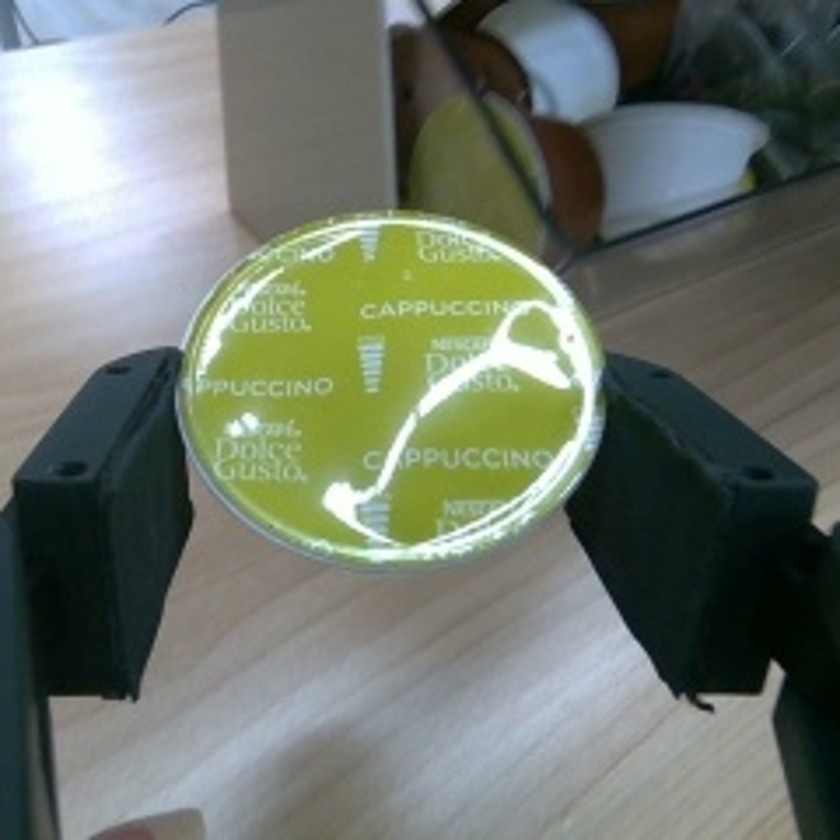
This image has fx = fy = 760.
| the green-lidded Cappuccino capsule real width (inches) | 1.9 |
